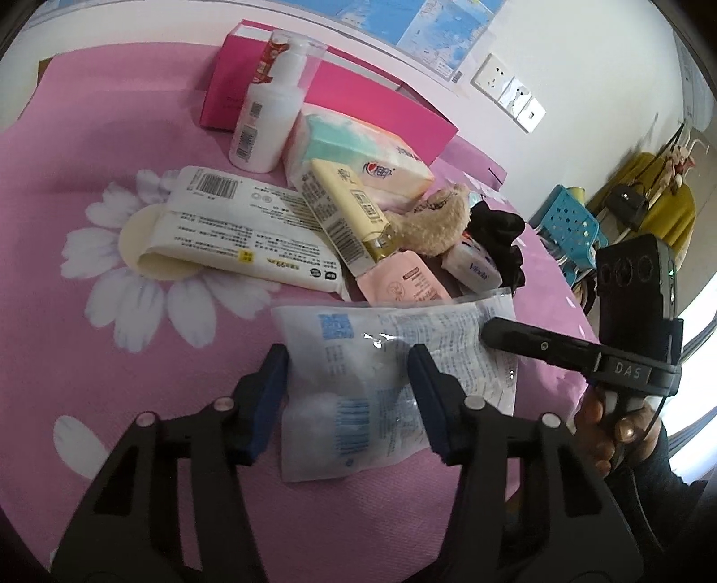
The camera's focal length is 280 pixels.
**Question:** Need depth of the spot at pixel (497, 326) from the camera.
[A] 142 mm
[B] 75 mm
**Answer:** [A] 142 mm

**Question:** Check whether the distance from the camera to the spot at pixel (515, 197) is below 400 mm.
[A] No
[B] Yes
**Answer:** [A] No

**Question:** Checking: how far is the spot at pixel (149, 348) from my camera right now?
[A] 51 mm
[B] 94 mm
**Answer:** [B] 94 mm

